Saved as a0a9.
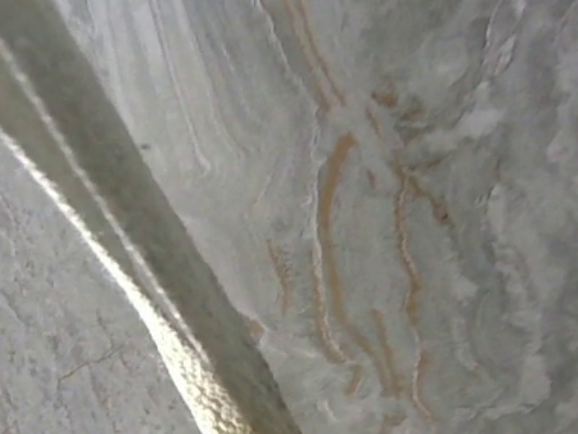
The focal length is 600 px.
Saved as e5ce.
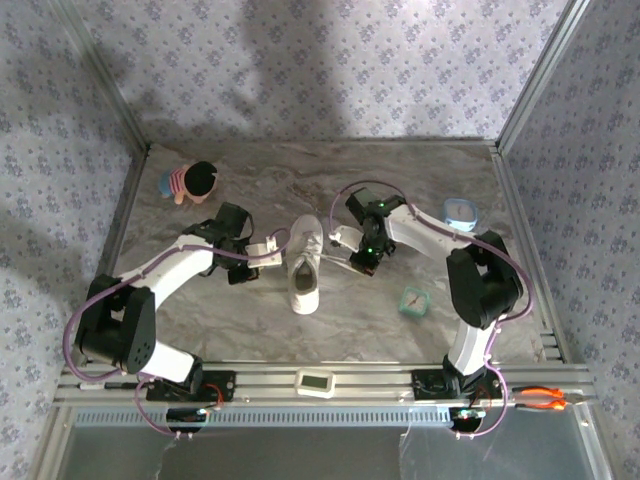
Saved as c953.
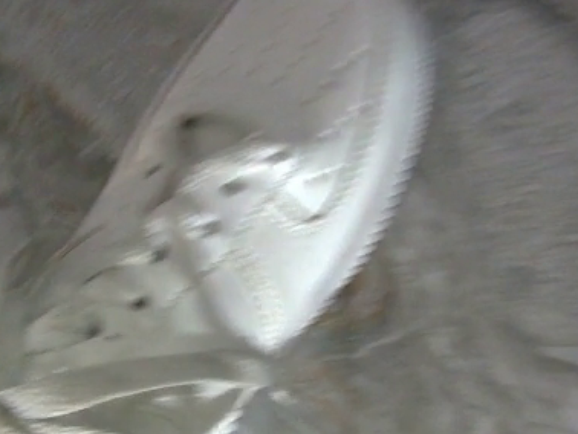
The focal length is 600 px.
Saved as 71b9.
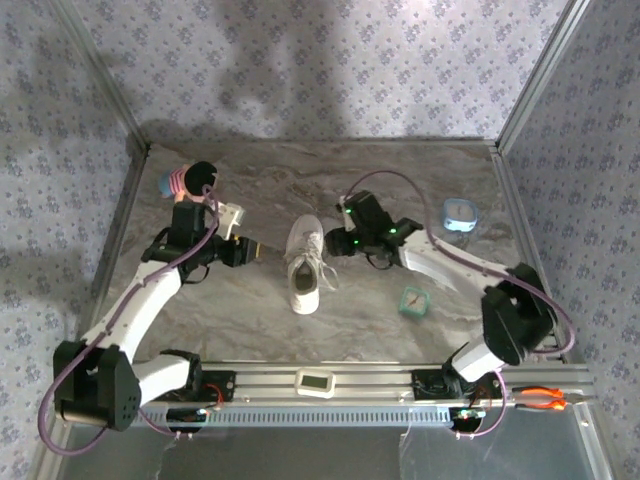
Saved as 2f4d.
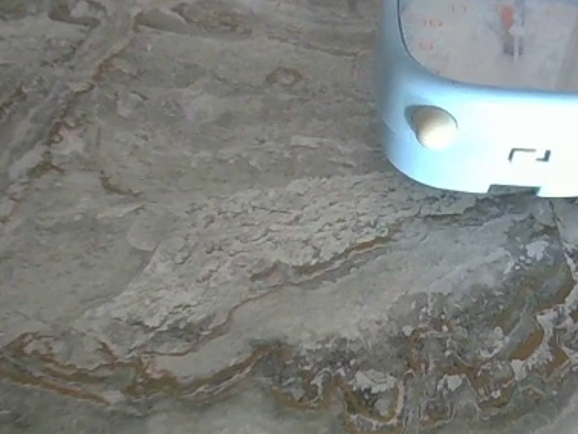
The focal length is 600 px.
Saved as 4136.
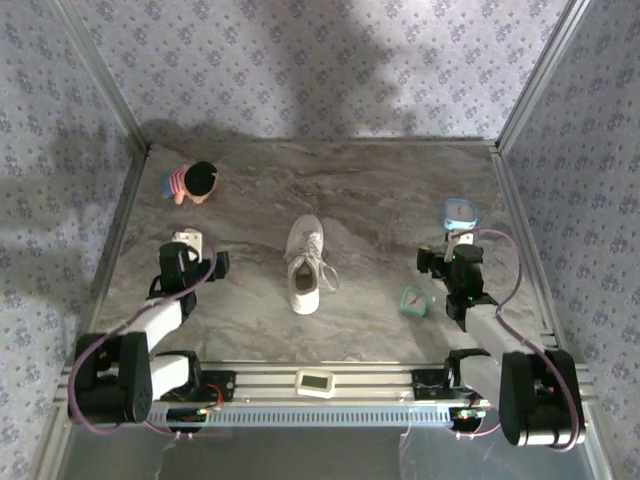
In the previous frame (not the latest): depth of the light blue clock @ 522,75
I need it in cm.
19.0cm
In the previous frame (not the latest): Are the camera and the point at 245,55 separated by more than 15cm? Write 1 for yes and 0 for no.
1
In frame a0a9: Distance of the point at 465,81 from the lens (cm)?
12.1cm
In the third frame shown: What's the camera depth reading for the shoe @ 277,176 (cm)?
16.2cm
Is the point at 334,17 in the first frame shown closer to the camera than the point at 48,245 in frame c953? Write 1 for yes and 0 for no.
1
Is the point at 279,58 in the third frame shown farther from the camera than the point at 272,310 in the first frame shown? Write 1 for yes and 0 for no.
1
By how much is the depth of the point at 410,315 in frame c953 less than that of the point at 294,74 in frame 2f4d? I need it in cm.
4.1cm
